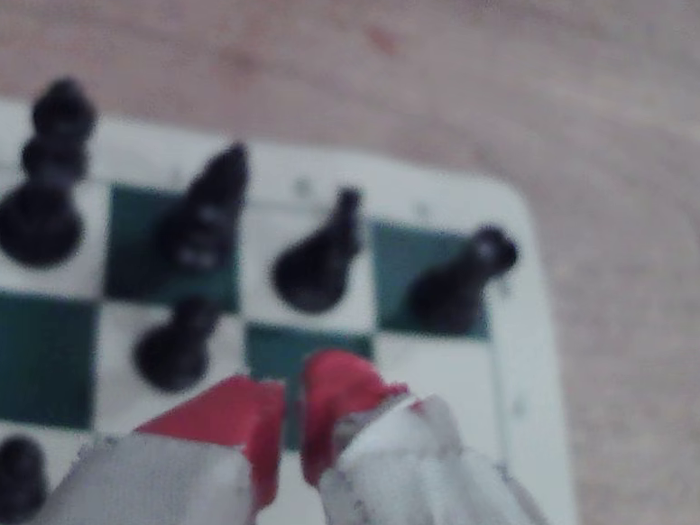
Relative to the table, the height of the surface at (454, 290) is 0.7 in.
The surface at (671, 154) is 0.0 in above the table.
